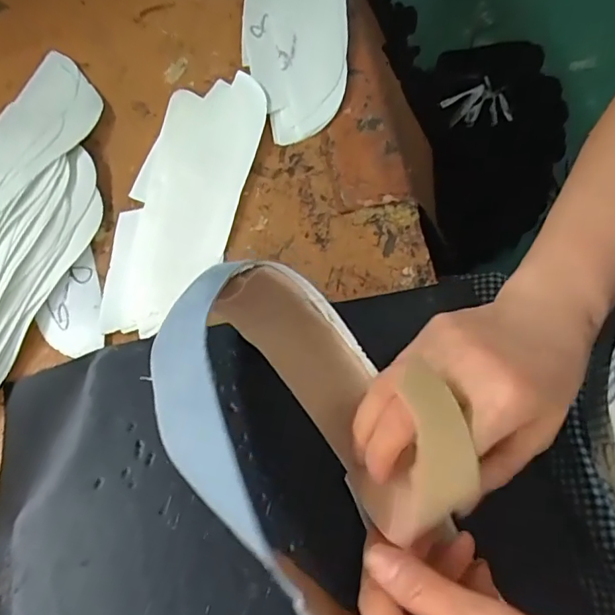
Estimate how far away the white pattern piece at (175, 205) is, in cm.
40.2
